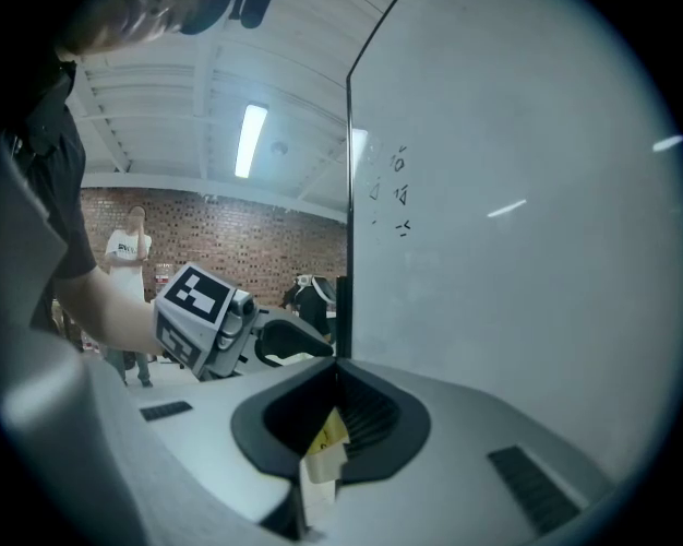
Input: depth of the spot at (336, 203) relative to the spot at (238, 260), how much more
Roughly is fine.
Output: 1.1m
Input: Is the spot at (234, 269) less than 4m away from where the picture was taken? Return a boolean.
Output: true
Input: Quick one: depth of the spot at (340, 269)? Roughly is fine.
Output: 3.5m
